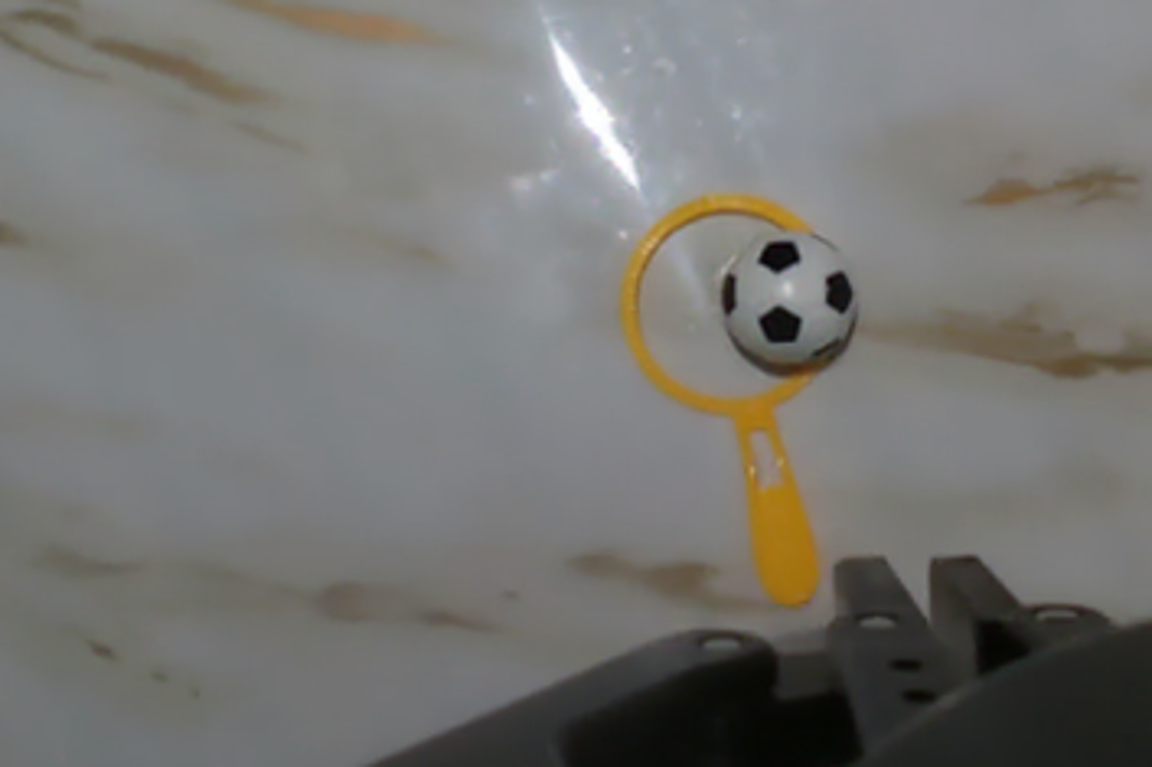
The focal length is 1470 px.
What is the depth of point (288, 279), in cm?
40.5
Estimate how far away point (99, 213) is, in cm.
40.8
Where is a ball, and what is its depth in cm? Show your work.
Pixel: (788, 295)
Endpoints: (789, 233), (789, 370)
Apparent size = 370 - 233 = 137 px
Actual size ≈ 3.5 cm
Depth = focal length · actual size / apparent size = 1470 · 3.5 / 137 = 37.6 cm
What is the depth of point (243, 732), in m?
0.397
